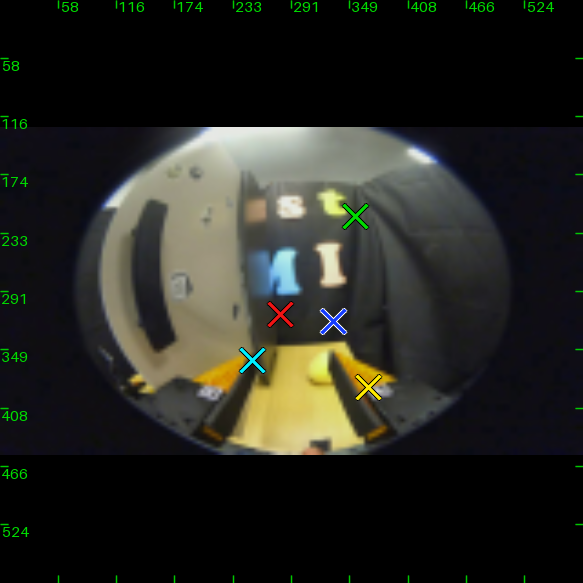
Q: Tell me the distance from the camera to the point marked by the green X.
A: Somewhere near 78.0 centimetres.
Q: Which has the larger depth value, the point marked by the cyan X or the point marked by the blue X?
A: The point marked by the blue X is the farther one.
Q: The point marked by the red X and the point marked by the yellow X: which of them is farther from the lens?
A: The point marked by the red X is farther.
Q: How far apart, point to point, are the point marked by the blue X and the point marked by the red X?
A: About 31.7 centimetres, straight-line.
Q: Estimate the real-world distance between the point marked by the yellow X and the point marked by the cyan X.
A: 11.1 centimetres or so.
